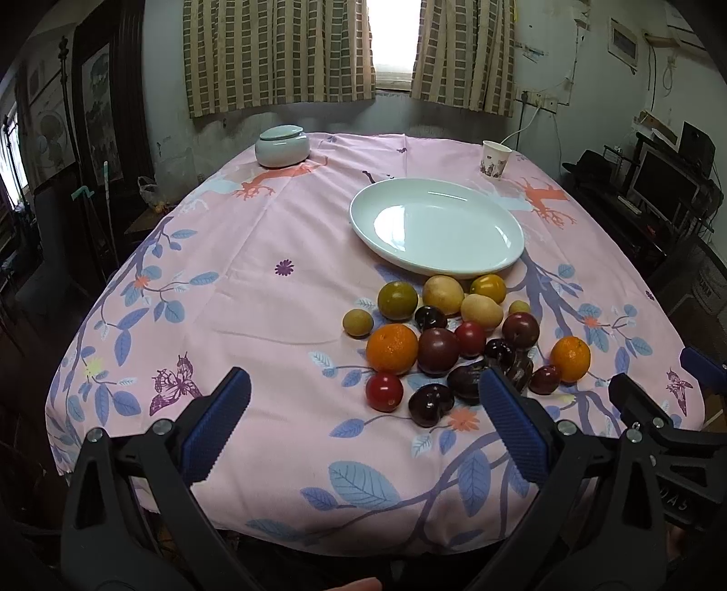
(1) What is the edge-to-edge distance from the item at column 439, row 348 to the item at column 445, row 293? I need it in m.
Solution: Approx. 0.04 m.
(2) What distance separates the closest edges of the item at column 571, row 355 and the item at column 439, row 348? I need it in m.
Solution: Approx. 0.10 m.
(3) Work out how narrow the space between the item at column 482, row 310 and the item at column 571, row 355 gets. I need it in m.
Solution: Approx. 0.06 m.
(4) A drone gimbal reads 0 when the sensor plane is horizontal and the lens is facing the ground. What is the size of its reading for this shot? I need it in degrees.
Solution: Approx. 44°.
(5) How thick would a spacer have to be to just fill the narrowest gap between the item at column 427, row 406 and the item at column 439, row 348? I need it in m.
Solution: Approx. 0.02 m.
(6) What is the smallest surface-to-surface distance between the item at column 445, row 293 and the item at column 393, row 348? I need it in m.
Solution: Approx. 0.06 m.
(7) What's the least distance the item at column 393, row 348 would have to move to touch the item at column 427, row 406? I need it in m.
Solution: Approx. 0.02 m.
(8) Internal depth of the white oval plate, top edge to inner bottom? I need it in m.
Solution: Approx. 0.03 m.
